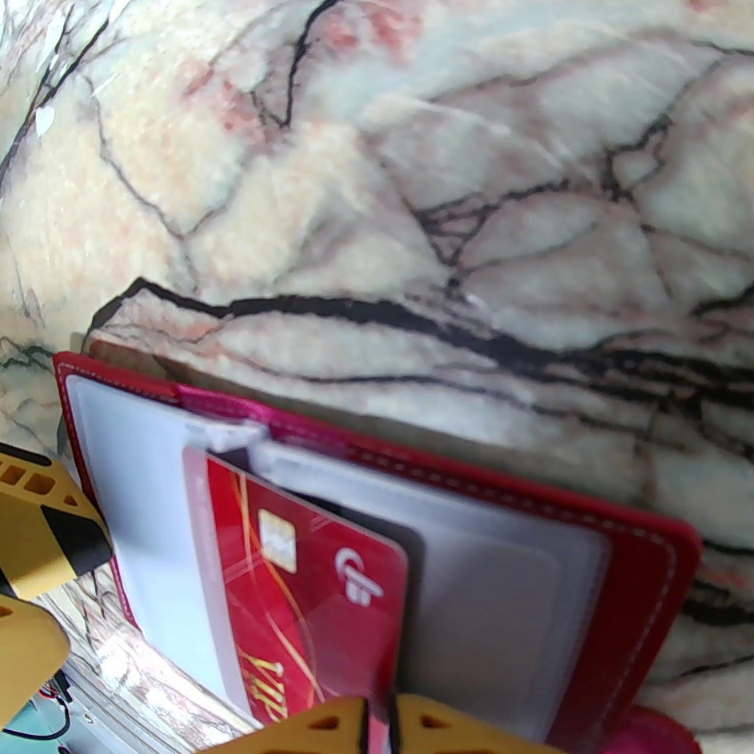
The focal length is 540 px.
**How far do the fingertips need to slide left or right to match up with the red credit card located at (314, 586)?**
left by 1.5 cm

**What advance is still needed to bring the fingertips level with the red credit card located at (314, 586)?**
around 1.1 cm

